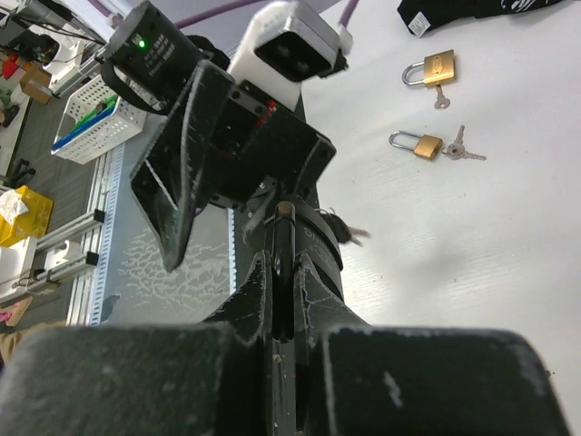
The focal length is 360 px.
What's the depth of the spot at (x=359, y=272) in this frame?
Its depth is about 46.3 centimeters.
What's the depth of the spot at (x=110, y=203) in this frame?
Its depth is about 84.4 centimeters.
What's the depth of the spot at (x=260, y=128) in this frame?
Its depth is about 24.7 centimeters.
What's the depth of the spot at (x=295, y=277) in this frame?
Its depth is about 11.2 centimeters.
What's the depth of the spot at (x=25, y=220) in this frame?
Its depth is about 266.0 centimeters.
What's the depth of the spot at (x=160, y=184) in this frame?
Its depth is about 22.0 centimeters.
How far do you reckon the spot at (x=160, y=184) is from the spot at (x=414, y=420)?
Looks like 21.4 centimeters.
